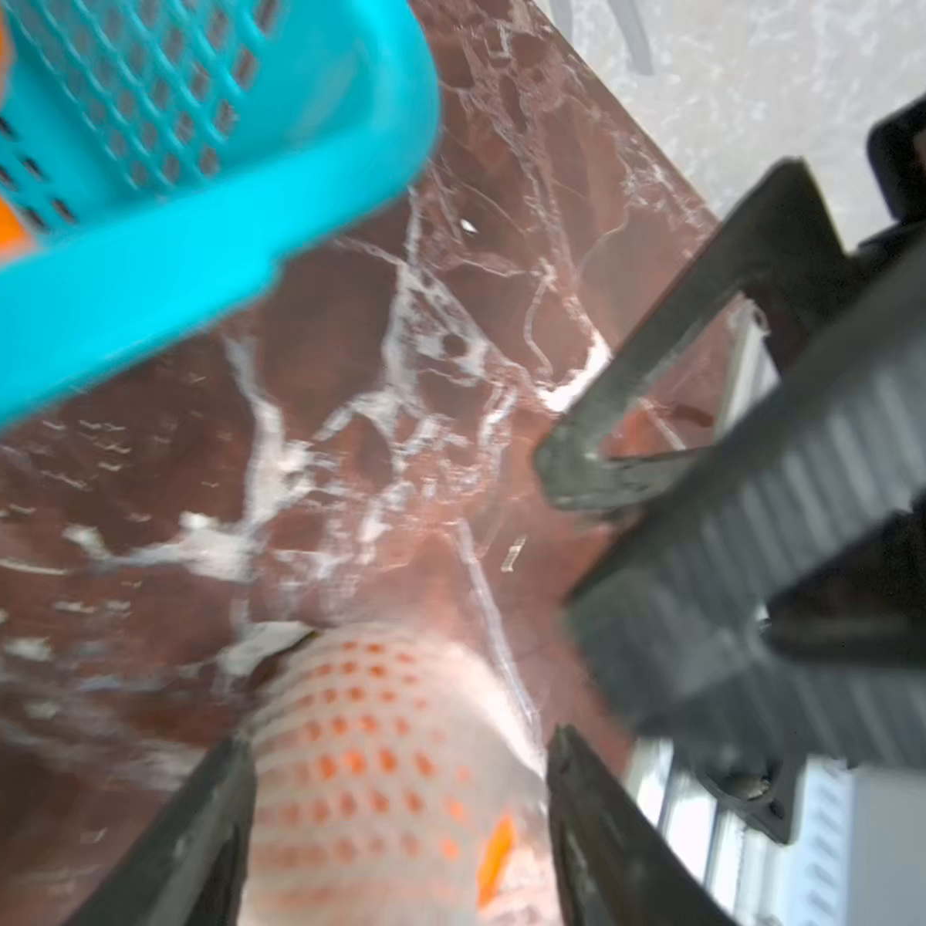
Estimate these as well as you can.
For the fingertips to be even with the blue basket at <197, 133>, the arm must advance 0.10 meters.
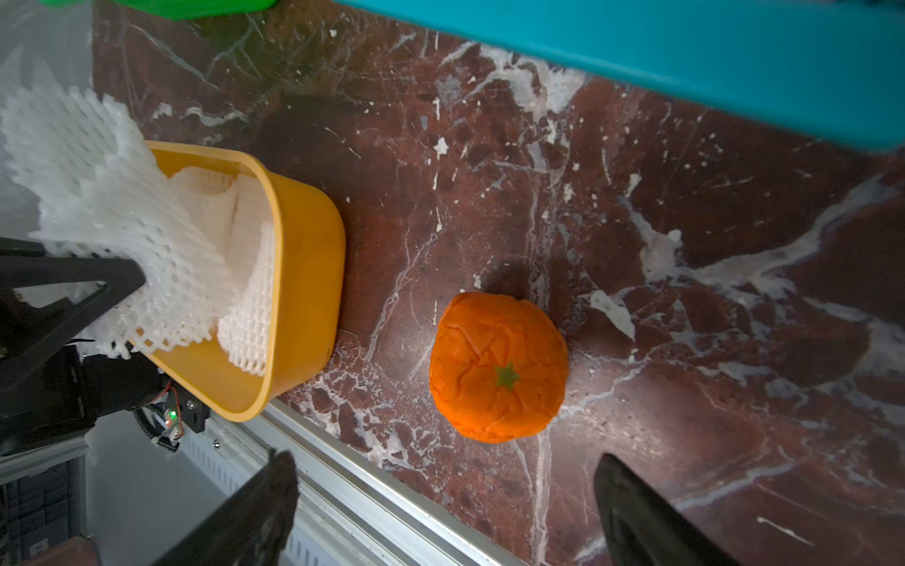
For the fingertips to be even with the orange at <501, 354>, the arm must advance 0.04 meters.
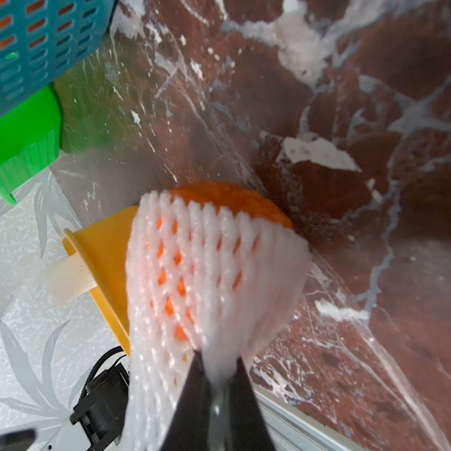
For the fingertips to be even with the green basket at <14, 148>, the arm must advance 0.23 meters.
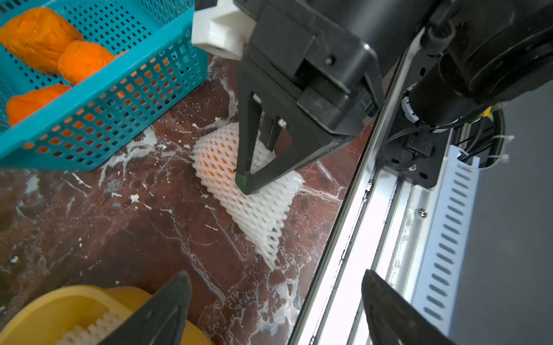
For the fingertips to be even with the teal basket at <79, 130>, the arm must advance 0.11 meters.
